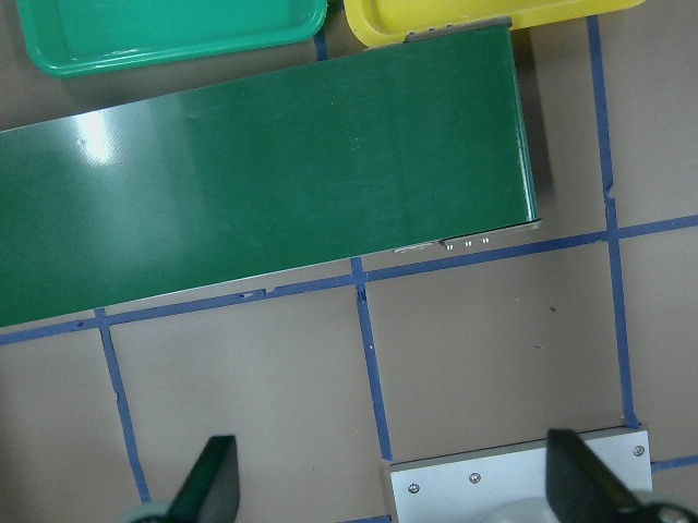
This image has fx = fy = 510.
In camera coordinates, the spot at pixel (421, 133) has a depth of 38 centimetres.
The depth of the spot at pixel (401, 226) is 39 centimetres.
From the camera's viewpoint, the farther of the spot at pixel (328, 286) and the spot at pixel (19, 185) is the spot at pixel (328, 286).
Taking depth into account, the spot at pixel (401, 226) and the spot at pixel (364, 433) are 22 centimetres apart.
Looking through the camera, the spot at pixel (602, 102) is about 45 centimetres away.
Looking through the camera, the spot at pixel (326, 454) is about 50 centimetres away.
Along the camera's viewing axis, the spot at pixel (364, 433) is 49 centimetres out.
